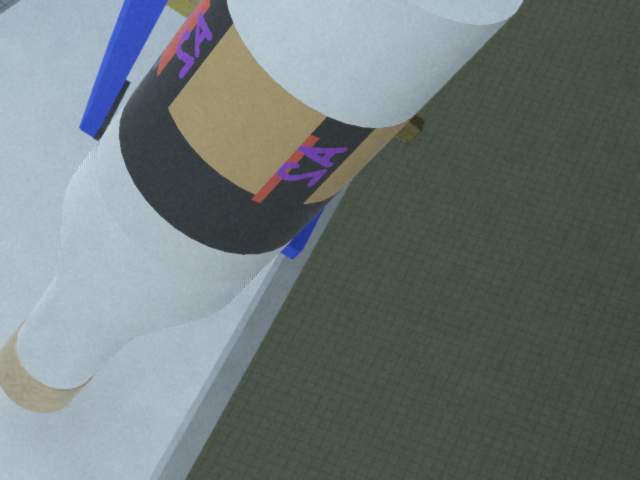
For the bottle at (228, 166) versus pixel (284, 260), the deeper object is pixel (284, 260).
For pixel (370, 90) versus pixel (510, 122), the deeper object is pixel (510, 122).
For pixel (585, 145) versus pixel (17, 222), the deeper object is pixel (585, 145).
For pixel (70, 114) versus pixel (248, 274), the deeper object is pixel (70, 114).
